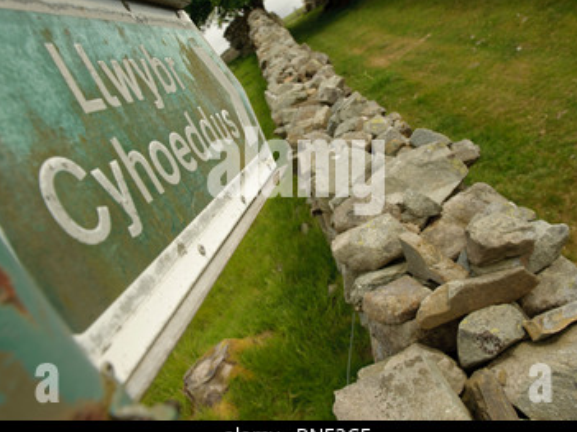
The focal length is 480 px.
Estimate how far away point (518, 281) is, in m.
1.447
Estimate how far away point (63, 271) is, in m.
0.816
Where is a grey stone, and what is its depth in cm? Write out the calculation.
Pixel: (401, 391)
Opposite edges: (336, 396), (452, 390)
Size in pixels = sqrt((452 - 336)^2 + (396 - 390)^2) = 116 px
Actual size ≈ 30.0 cm
Depth = focal length * actual size / size in pixels = 480 * 30.0 / 116 = 124.1 cm
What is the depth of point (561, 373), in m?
1.203
